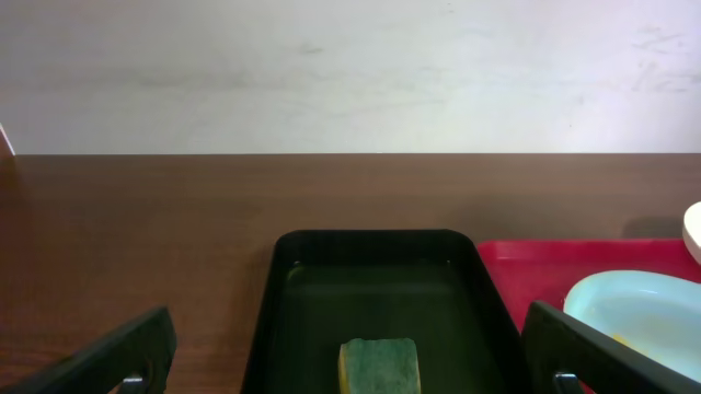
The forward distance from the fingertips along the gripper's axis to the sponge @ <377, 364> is 9 centimeters.
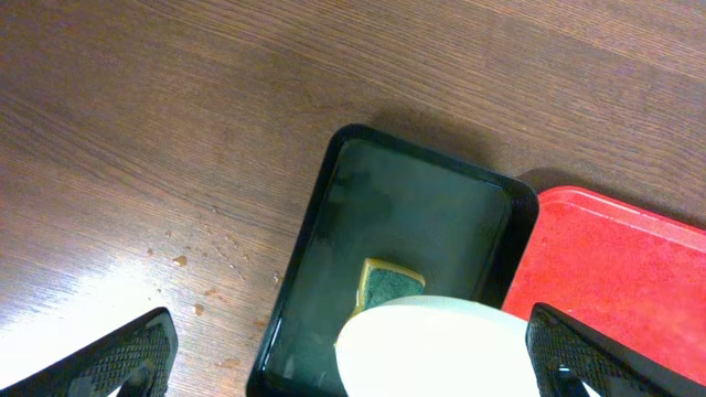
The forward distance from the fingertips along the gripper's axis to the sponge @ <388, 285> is 18 centimeters.
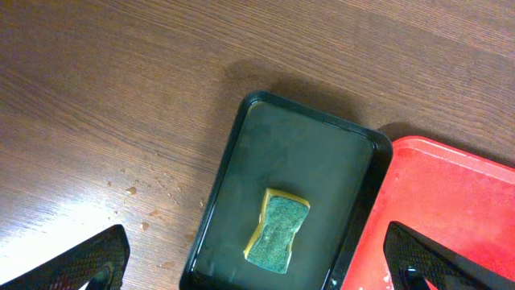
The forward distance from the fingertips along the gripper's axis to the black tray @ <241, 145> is 24 centimeters.
